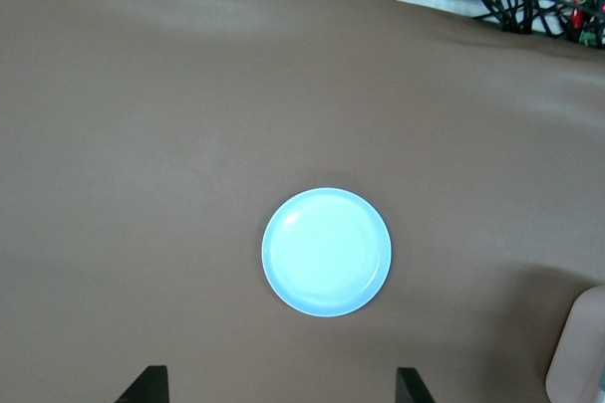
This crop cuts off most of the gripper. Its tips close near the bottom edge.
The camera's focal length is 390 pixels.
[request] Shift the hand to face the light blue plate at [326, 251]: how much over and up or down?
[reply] right: 39 millimetres; up: 14 millimetres
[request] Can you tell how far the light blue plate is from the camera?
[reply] around 570 millimetres
